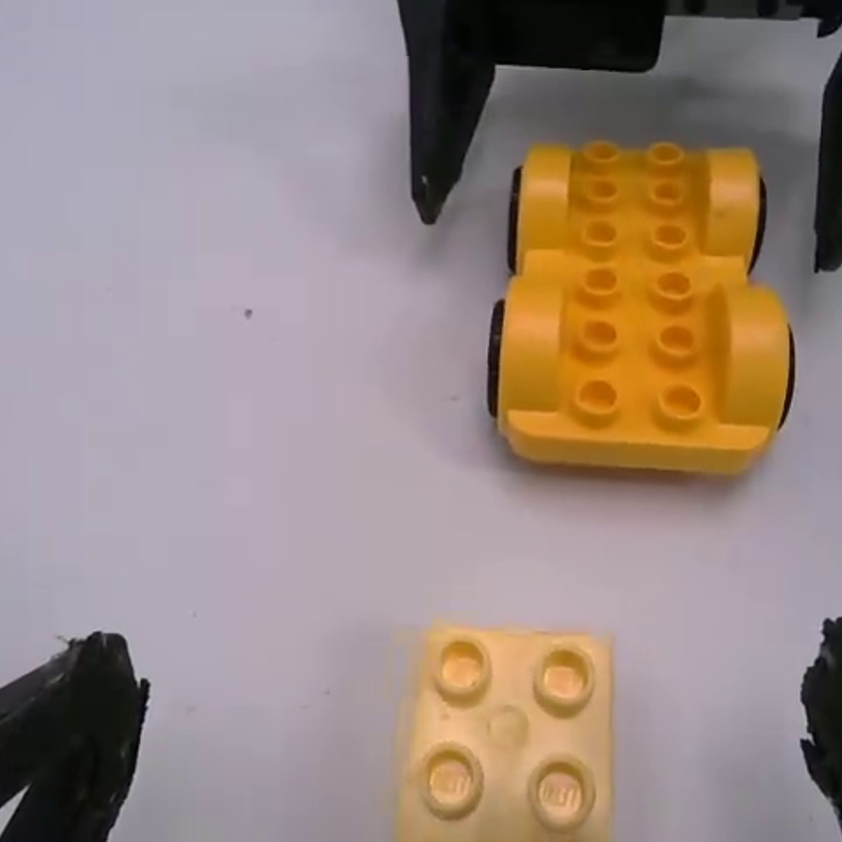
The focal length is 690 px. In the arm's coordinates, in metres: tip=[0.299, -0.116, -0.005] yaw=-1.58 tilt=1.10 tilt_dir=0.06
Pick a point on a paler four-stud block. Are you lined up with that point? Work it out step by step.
Paler four-stud block: pixel (507, 746)
Spot straight below the gripper: (478, 701)
Offset right in the image ≈ 0.004 m
Offset up in the image ≈ -0.006 m
Image right, in the arm's axes = (cos(yaw), sin(yaw)) = (cos(-1.58), sin(-1.58)) = (-0.009, -1.000)
Image up, in the arm's axes = (-sin(yaw), cos(yaw)) = (1.000, -0.009)
Move = offset right × image right + offset up × image up = 0.004 × (-0.009, -1.000) + (-0.006) × (1.000, -0.009) = (-0.006, -0.004) m
Goal = tip + move = (0.299, -0.116) + (-0.006, -0.004) = (0.293, -0.120) m
Length of the move = √((-0.006)² + (-0.004)²) = 0.007 m
Lined up (within 0.02 m)? 0.007 < 0.02, so yes
